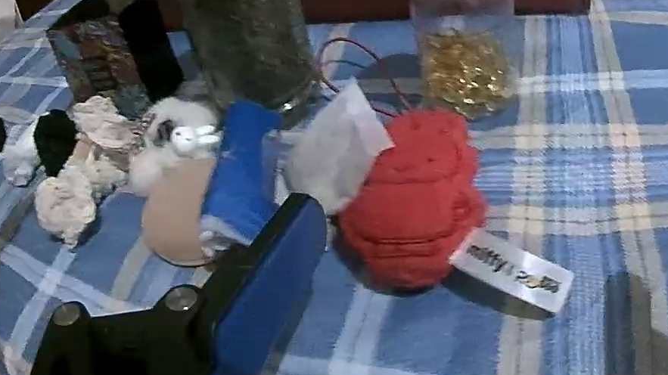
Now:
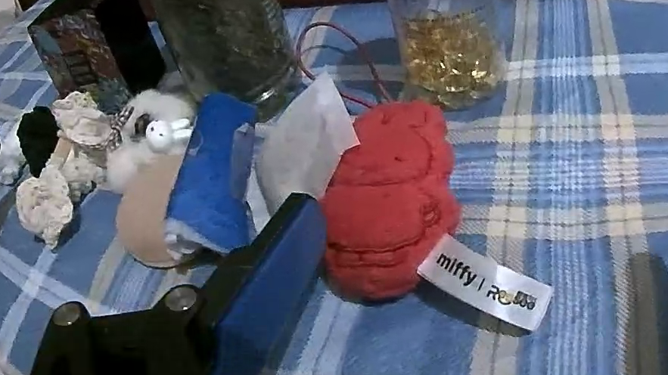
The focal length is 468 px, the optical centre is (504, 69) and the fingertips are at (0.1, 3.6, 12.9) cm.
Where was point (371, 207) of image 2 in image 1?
[405, 203]
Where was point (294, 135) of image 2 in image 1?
[324, 141]
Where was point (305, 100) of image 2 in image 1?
[334, 108]
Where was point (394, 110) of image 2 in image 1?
[422, 117]
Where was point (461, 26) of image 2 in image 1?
[479, 42]
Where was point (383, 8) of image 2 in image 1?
[404, 25]
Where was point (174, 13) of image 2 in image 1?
[205, 23]
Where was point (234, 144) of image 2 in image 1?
[263, 148]
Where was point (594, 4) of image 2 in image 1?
[598, 25]
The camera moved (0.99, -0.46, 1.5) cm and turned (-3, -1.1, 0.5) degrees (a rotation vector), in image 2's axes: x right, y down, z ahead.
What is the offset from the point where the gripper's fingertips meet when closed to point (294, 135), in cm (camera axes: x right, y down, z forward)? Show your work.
Same point in image 1: (324, 141)
Lens distortion: too large to triangulate
Depth ≈ 15.0 cm
Right of the camera ≈ -7.3 cm
Down from the camera ≈ 2.3 cm
Offset = (right, down, depth) - fingertips = (-7.3, 2.3, 15.0) - (0.1, 3.6, 12.9) = (-7.4, -1.3, 2.1) cm
If I closed now, would that point be between the fingertips? no
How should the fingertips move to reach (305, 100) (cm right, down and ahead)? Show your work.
Same point in image 1: (334, 108)
Lens distortion: too large to triangulate
Depth ≈ 15.8 cm
Right of the camera ≈ -7.2 cm
Down from the camera ≈ 1.1 cm
Offset = (right, down, depth) - fingertips = (-7.2, 1.1, 15.8) - (0.1, 3.6, 12.9) = (-7.3, -2.5, 2.9) cm
If I closed now, would that point be between the fingertips? no
